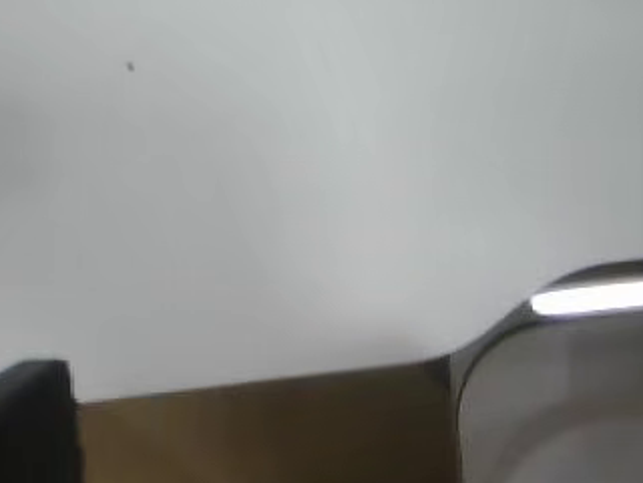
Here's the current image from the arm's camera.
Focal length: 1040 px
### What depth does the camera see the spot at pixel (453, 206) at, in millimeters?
The depth is 298 millimeters.

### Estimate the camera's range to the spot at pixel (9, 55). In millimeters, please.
Roughly 297 millimeters.

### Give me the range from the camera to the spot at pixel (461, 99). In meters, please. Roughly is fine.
About 0.29 meters.

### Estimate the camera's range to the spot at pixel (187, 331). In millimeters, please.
It's about 309 millimeters away.

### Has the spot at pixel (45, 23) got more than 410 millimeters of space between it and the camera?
no

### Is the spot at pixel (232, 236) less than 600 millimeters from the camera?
yes

